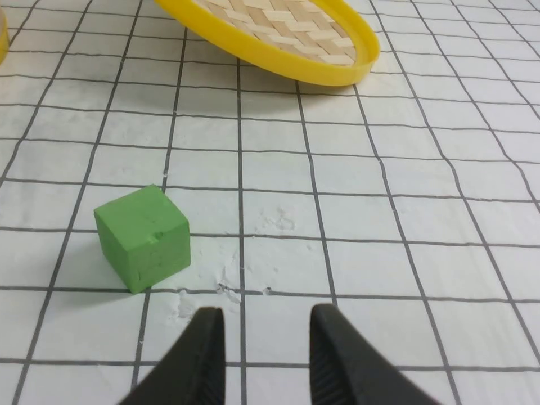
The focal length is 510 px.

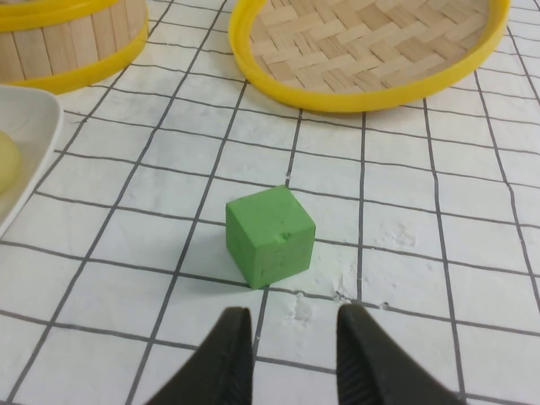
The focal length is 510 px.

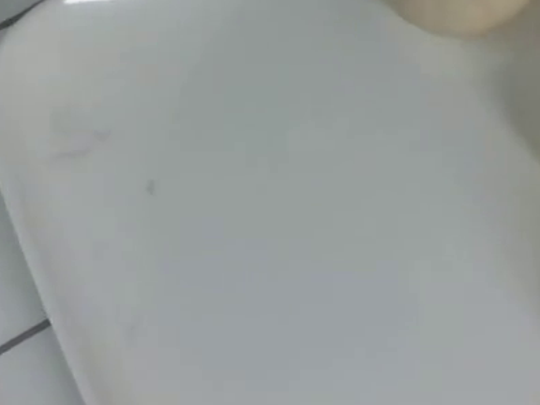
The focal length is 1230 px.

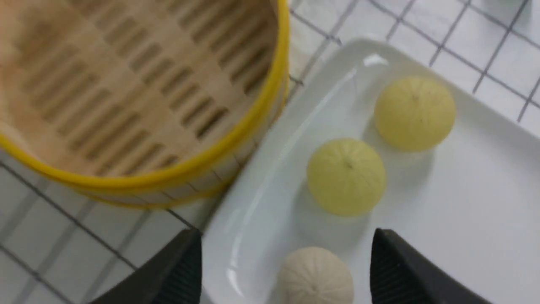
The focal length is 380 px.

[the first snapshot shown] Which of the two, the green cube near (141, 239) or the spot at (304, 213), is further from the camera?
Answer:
The spot at (304, 213) sits farther back.
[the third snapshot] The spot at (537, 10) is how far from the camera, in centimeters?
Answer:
I'd estimate 37.6 centimeters.
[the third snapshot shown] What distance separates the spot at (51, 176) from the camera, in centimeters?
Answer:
The camera is 38.5 centimeters from the spot at (51, 176).
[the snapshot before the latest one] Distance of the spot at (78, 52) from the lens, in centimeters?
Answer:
It's about 39.1 centimeters away.
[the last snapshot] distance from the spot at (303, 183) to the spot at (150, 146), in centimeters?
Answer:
Around 11.3 centimeters.
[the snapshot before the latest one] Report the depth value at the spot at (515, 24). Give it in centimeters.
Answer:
37.6 centimeters.
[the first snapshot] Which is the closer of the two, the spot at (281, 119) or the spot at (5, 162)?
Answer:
The spot at (5, 162).
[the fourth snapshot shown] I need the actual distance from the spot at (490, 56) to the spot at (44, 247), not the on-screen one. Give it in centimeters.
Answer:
About 38.8 centimeters.
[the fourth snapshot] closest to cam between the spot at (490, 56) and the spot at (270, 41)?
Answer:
The nearer one is the spot at (270, 41).
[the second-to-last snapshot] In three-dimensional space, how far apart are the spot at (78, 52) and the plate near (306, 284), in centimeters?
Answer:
Around 10.4 centimeters, point to point.
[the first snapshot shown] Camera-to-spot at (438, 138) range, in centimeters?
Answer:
Roughly 37.6 centimeters from the viewpoint.
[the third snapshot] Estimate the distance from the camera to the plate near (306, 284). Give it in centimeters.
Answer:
It's roughly 37.0 centimeters from the lens.
